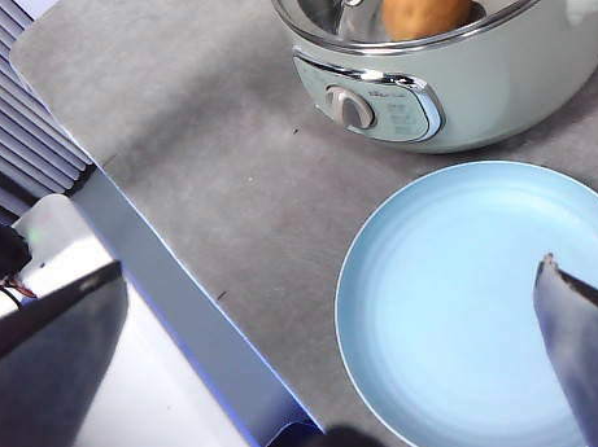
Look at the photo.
**Question:** Which way, left or right, should the round knob be dragged across the image to reach the plate at column 440, row 337?
**Answer:** Right

**Question:** In image coordinates, must the plate at column 440, row 337 move up or down to reach the round knob?
**Answer:** Up

